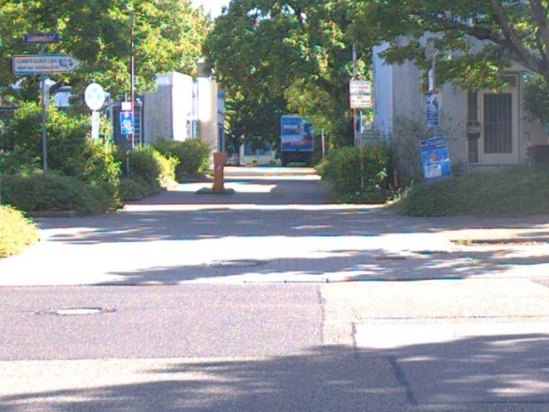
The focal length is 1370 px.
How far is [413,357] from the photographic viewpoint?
9.70 meters

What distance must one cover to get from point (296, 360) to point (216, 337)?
1.52 m

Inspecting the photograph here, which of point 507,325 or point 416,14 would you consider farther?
point 416,14

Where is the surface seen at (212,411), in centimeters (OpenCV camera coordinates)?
(-35, 111, 788)

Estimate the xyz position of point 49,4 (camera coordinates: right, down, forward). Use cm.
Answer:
(-465, -399, 2854)

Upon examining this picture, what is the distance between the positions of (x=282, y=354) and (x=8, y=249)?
10.5 m

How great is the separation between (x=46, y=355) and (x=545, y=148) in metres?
24.3

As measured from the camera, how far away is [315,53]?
5573 centimetres

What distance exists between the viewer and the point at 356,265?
59.1 feet

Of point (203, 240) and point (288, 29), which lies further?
point (288, 29)

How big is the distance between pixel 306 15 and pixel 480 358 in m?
48.3

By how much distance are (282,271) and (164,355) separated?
7.40 m

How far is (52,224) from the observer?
24.6 m

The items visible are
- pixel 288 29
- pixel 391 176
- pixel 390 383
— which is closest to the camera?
pixel 390 383

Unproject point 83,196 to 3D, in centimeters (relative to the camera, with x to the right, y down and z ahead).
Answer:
(-380, -18, 2758)

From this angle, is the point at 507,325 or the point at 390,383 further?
the point at 507,325

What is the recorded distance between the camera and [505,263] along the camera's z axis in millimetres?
18117

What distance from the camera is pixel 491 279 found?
51.7 feet

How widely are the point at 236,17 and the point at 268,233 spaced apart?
38716 mm

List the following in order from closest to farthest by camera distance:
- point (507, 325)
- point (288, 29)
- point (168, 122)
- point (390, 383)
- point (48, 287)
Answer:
point (390, 383), point (507, 325), point (48, 287), point (288, 29), point (168, 122)

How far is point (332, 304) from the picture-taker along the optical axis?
13.4m

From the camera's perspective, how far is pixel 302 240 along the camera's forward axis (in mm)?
21191

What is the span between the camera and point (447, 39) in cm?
3203
